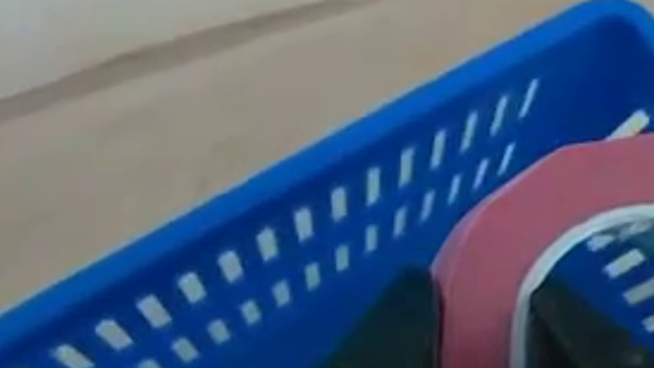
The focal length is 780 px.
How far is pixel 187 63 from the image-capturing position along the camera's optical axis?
21.8 cm

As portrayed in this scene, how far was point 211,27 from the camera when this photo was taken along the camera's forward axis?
8.74 inches

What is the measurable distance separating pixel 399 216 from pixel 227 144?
2.34 inches

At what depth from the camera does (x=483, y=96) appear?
0.15 metres

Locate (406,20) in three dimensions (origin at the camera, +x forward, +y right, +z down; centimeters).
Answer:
(22.8, 2.4, -4.9)

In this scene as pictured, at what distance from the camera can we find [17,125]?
0.681 ft

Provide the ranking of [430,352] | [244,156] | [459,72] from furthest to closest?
1. [244,156]
2. [459,72]
3. [430,352]

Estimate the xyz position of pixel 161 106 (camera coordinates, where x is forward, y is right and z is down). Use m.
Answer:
(0.213, -0.044, -0.021)

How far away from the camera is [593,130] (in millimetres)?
174

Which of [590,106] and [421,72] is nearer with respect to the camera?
[590,106]

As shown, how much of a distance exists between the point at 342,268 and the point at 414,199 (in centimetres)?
2.4

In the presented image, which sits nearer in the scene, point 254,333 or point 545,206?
point 545,206

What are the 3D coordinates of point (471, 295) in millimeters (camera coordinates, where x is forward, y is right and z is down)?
(97, 18, 14)

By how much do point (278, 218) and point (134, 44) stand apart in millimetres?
97

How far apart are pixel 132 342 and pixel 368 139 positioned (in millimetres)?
61

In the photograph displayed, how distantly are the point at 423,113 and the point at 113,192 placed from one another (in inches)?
3.74

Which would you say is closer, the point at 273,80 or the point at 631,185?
the point at 631,185

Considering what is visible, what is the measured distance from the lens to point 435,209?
0.586ft

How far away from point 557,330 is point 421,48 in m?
0.15

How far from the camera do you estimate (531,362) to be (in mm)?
89

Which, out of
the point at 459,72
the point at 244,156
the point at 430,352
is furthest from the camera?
the point at 244,156

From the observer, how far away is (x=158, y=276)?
0.14 m

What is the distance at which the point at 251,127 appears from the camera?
21.2 centimetres
